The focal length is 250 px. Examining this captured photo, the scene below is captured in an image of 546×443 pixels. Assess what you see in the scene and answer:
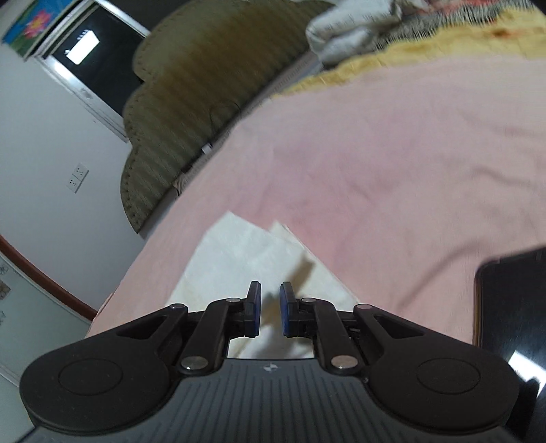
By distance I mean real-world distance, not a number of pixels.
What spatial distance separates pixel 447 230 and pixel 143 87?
1.459m

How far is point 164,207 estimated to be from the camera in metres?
1.406

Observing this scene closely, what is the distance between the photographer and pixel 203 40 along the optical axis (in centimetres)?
105.4

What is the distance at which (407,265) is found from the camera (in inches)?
5.74

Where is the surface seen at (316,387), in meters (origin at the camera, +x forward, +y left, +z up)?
(0.050, -0.009, -0.035)

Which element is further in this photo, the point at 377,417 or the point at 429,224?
the point at 429,224

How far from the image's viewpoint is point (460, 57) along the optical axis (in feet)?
0.698

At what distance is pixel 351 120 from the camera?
30.9cm

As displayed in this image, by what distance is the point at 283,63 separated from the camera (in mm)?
1229

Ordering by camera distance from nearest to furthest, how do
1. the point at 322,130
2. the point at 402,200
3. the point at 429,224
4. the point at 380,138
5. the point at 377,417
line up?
the point at 377,417 < the point at 429,224 < the point at 402,200 < the point at 380,138 < the point at 322,130

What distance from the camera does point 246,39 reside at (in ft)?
3.642

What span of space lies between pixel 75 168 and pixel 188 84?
2.673 ft

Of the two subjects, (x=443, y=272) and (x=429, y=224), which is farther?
(x=429, y=224)

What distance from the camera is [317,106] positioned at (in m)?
0.420

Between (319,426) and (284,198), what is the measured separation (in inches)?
10.95

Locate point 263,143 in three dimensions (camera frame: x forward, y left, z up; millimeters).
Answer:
(481, 22, 176)

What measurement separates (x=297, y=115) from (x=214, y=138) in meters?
0.952

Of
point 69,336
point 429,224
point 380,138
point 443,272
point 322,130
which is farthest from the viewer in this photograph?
point 69,336

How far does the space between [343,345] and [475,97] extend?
262 millimetres

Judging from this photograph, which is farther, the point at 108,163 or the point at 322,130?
the point at 108,163

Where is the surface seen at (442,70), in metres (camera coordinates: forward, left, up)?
(0.229, -0.216, 0.211)

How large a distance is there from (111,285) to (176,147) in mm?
1038

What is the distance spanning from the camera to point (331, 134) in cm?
32.2
